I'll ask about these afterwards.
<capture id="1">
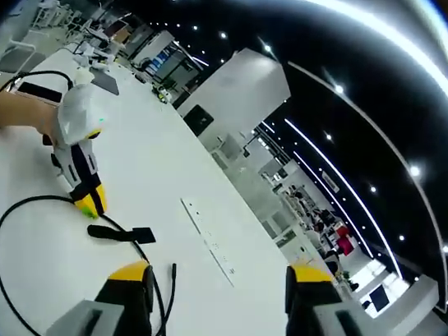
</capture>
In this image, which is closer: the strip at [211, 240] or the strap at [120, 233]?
The strap
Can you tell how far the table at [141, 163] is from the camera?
47.1 cm
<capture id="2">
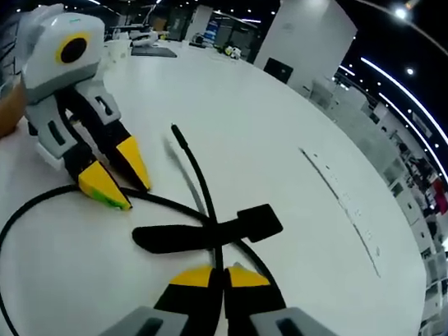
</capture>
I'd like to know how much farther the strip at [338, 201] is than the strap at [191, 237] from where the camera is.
13.2 cm
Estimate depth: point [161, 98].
28.2 cm
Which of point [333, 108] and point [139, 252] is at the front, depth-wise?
Point [139, 252]
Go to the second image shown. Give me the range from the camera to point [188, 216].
14.4 cm
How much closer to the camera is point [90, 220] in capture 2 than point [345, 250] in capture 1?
351.2 cm
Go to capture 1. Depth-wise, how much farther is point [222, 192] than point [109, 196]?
56.2 cm
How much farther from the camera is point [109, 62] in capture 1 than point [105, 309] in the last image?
75.6 cm
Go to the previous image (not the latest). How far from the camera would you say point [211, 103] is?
312.1 cm
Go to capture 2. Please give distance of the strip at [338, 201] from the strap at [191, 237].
26.1 cm
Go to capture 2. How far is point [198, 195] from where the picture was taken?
16.4 cm
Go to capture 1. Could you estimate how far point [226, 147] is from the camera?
285.9 cm
